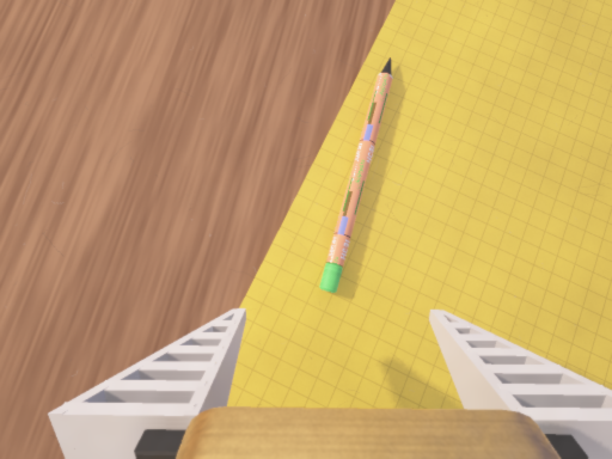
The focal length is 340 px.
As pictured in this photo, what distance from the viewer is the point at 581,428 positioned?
2.95 inches

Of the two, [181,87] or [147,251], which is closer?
[147,251]

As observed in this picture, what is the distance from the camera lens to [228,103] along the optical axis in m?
0.21

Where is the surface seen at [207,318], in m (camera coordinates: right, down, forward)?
(-0.053, 0.048, 0.182)

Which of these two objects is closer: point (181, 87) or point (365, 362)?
point (365, 362)

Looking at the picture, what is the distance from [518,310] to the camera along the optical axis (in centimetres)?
18.4

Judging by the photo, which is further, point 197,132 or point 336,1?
point 336,1

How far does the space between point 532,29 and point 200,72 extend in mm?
219

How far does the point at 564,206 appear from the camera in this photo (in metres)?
0.20

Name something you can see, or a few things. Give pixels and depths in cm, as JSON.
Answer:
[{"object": "pen", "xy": [356, 182], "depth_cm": 18.7}]

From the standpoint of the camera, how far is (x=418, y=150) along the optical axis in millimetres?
202

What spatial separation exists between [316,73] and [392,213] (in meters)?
0.10

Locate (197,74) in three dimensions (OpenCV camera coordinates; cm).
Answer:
(-6.8, -9.8, 21.2)

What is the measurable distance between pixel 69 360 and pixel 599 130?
1.092 ft

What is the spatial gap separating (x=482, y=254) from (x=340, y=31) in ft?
0.55

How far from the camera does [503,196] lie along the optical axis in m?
0.20

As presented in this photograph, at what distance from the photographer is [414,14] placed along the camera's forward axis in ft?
0.73

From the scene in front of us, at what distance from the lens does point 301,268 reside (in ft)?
0.61
